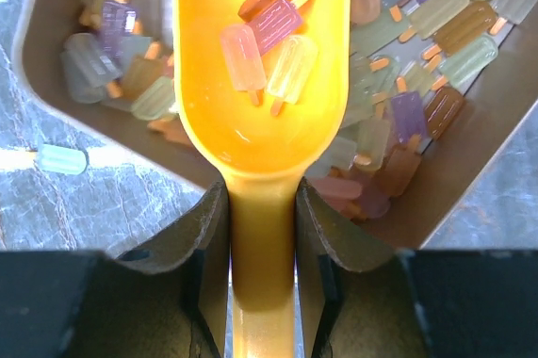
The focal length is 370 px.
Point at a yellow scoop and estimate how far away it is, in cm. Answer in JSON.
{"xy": [263, 153], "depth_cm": 12.7}
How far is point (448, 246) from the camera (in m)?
0.215
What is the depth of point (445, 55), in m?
0.182
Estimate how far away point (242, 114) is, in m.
0.140
